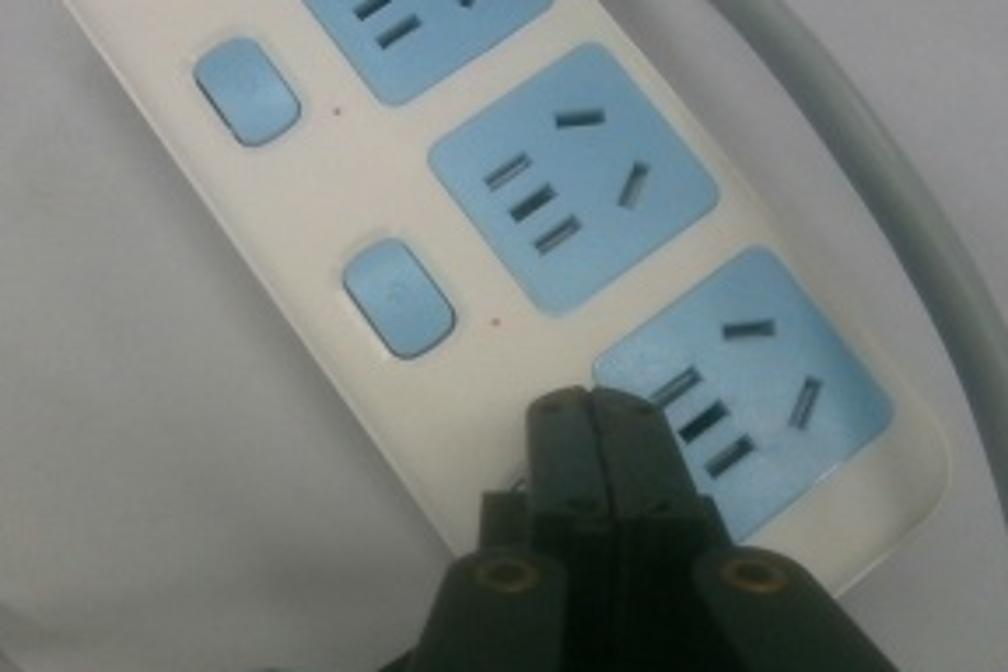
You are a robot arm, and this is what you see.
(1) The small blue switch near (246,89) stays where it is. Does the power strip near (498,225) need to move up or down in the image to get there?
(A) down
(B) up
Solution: (B)
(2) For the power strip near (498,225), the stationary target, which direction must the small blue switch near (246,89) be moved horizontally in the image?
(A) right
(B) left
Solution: (A)
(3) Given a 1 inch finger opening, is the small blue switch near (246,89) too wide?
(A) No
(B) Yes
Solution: (A)
